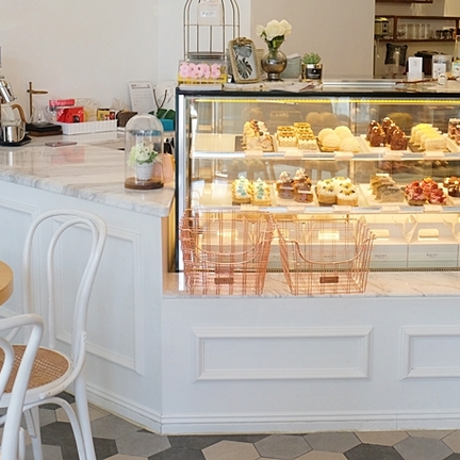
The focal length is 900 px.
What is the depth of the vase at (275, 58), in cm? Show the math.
Opposite edges: (274, 37), (278, 80)
Actual size ≈ 19.3 cm
Size in pixels = √((278 - 274)² + (80 - 37)²) = 43 px
Depth = focal length × actual size / size in pixels = 900 × 19.3 / 43 = 404.0 cm
